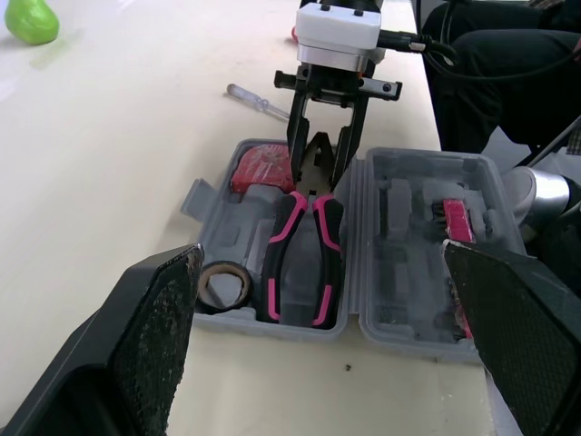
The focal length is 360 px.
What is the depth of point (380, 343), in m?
0.213
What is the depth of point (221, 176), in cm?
33.8
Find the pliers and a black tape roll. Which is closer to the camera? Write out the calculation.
Pliers: at (318, 161), depth ≈ 30.3 cm
Black tape roll: at (209, 299), depth ≈ 23.8 cm
Depths: 23.8 < 30.3
Answer: black tape roll
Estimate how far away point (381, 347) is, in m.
0.217
